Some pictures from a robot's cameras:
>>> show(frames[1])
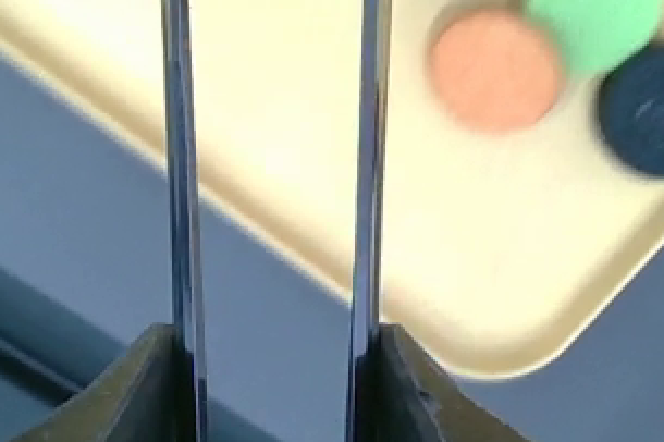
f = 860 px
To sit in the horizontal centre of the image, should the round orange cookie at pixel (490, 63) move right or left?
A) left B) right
A
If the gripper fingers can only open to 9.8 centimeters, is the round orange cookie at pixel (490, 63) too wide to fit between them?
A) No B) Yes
A
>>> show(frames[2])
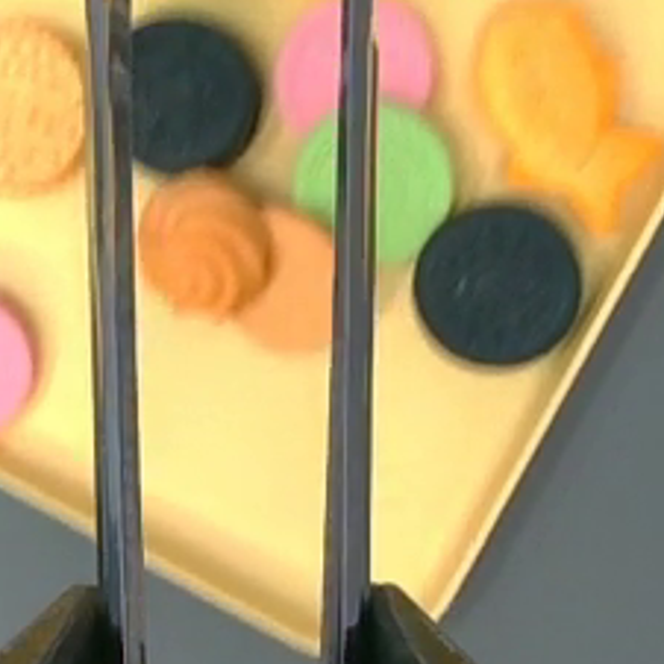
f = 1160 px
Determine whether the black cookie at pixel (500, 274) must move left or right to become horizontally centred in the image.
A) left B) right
A
